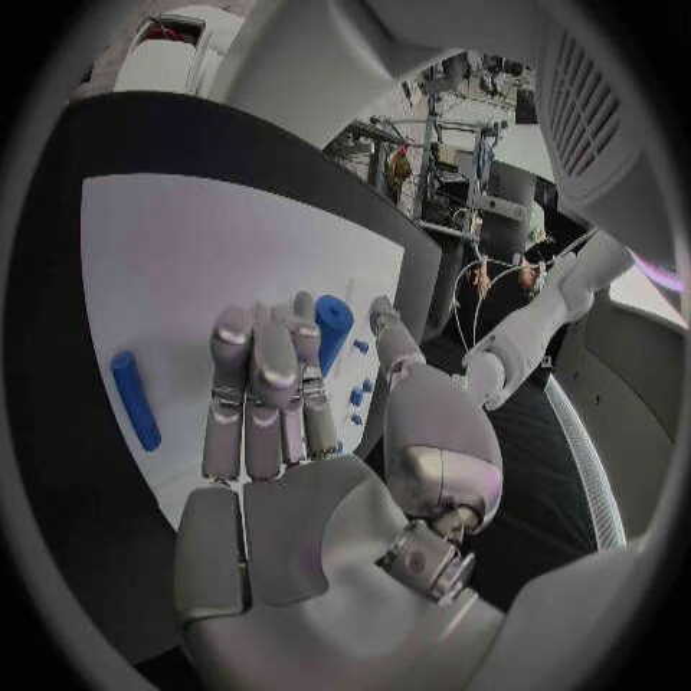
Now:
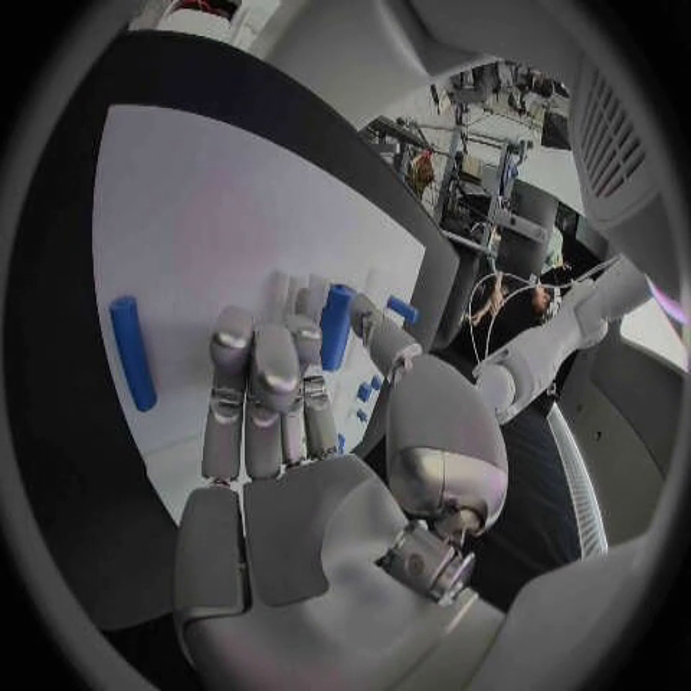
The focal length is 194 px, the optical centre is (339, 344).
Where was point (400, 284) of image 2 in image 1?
[383, 288]
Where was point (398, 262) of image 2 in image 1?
[378, 269]
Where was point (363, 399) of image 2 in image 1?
[356, 404]
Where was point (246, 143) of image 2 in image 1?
[223, 191]
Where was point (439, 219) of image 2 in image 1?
[419, 211]
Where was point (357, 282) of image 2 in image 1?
[340, 293]
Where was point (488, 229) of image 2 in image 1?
[469, 215]
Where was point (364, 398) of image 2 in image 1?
[357, 402]
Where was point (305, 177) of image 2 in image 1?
[282, 211]
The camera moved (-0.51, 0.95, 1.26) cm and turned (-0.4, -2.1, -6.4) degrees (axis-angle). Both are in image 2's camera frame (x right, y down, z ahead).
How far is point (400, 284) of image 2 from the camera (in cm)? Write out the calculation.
Same point in image 1: (383, 288)
Lens distortion: too large to triangulate
Depth by eye ≈ 27.8 cm
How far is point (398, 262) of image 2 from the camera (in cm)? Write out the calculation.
Same point in image 1: (378, 269)
Lens distortion: too large to triangulate
Depth by eye ≈ 24.8 cm
